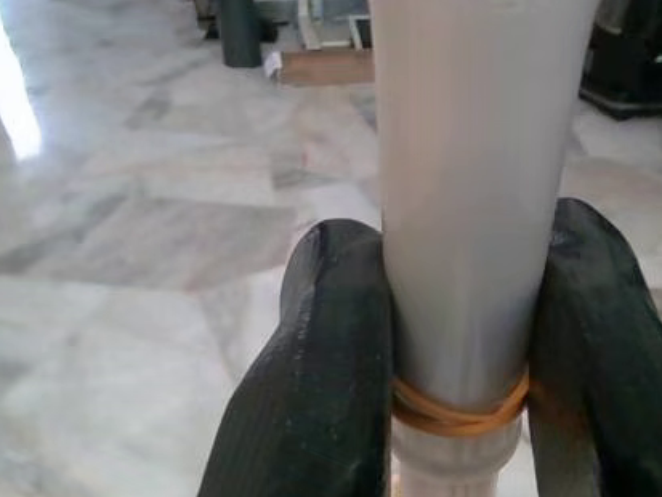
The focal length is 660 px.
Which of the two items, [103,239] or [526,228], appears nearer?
[526,228]

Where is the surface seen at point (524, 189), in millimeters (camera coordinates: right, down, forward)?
(21, -6, 69)

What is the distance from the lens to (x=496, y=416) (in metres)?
0.090

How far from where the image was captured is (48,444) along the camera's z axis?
1003mm

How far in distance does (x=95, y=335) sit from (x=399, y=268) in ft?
3.831

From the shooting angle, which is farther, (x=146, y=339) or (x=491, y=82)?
(x=146, y=339)

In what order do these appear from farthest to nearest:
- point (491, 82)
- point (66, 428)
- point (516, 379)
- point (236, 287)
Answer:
point (236, 287) → point (66, 428) → point (516, 379) → point (491, 82)

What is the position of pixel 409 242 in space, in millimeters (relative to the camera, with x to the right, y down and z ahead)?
(9, -1, 76)

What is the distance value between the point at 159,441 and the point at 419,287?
99.1 cm

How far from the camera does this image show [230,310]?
3.958 ft

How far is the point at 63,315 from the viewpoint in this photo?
1.212 metres

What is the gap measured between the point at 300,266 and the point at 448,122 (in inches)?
1.41

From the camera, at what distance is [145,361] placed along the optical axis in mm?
1118

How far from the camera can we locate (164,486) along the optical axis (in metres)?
0.942

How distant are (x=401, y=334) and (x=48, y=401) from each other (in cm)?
109.5

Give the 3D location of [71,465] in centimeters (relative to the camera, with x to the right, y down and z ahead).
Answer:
(-35.9, 30.3, 97.6)

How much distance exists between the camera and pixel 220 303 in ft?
3.999

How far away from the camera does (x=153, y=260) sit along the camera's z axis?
1322 millimetres

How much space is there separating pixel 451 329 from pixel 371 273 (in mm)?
12

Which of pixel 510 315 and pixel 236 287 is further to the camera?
pixel 236 287

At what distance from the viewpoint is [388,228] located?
79 mm

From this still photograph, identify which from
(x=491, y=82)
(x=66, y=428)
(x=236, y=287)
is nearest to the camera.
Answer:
(x=491, y=82)

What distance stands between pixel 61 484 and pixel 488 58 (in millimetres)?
1028
